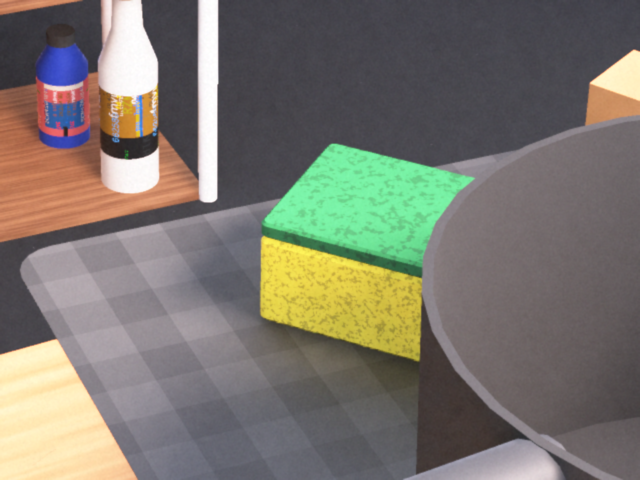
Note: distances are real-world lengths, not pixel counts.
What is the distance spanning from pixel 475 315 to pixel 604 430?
0.286ft

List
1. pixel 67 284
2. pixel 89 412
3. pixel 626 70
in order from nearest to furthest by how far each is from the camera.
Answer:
pixel 89 412
pixel 67 284
pixel 626 70

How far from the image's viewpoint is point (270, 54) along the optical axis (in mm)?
2607

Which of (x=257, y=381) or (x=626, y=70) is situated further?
(x=626, y=70)

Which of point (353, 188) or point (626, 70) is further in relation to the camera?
point (626, 70)

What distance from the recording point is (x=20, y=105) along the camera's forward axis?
8.135ft

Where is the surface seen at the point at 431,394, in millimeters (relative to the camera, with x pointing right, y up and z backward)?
(29, -40, -586)

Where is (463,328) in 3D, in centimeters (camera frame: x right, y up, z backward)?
(4.2, -2.6, -65.8)

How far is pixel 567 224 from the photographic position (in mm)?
679

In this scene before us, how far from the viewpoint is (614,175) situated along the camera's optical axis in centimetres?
67.9

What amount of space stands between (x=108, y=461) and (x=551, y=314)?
0.483ft

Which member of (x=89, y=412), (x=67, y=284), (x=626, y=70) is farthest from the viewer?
(x=626, y=70)

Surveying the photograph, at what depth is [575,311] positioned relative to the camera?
69.9cm

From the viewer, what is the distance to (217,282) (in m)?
0.798

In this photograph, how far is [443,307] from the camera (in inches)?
24.99

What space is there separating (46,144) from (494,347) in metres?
1.767

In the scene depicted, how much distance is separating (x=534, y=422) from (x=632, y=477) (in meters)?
0.035

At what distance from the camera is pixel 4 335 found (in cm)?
212.3

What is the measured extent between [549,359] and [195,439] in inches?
4.58

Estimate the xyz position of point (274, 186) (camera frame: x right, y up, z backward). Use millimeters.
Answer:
(-48, 56, -2362)

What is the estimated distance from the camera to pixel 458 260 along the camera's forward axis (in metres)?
0.639

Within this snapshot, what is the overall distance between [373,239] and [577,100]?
1.813 meters
